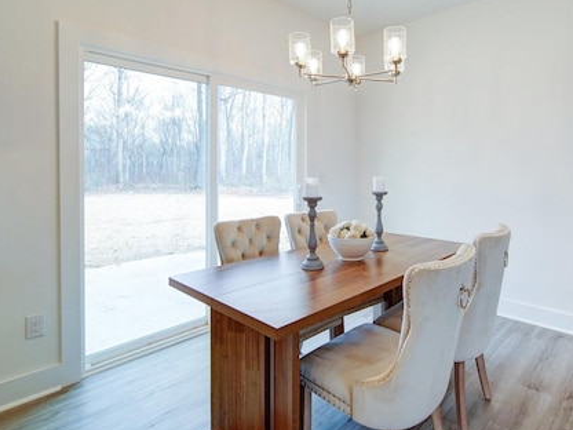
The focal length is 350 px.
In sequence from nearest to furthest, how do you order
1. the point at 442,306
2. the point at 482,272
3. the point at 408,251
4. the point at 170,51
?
the point at 442,306, the point at 482,272, the point at 408,251, the point at 170,51

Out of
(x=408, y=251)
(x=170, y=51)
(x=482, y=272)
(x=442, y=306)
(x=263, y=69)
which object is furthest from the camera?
(x=263, y=69)

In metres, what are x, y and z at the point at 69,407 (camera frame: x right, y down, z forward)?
(-1.14, 1.02, 2.29)

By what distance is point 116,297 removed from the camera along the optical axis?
2.76m

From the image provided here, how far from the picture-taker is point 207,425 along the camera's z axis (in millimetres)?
2034

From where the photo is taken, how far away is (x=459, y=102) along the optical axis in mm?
3071

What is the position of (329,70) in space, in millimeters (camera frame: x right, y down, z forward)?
(510, -1647, 3766)

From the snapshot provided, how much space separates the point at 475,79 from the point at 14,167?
11.5 feet

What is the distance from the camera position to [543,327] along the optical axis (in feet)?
8.94

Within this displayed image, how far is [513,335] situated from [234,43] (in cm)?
334

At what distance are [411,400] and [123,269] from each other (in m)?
2.17

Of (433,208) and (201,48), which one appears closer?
(201,48)

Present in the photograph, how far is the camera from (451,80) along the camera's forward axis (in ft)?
10.2

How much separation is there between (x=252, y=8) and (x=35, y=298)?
2657 millimetres

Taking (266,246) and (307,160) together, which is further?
(307,160)

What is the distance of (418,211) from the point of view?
3.56 meters

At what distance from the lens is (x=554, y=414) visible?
1780mm

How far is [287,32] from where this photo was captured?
3322 millimetres

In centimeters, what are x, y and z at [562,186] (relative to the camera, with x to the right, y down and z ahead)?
(227, -23, 251)

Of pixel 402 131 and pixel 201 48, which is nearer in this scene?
pixel 201 48

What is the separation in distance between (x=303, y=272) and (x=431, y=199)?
216 centimetres

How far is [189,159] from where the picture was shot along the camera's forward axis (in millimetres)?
2945

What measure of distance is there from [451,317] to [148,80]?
8.39 feet
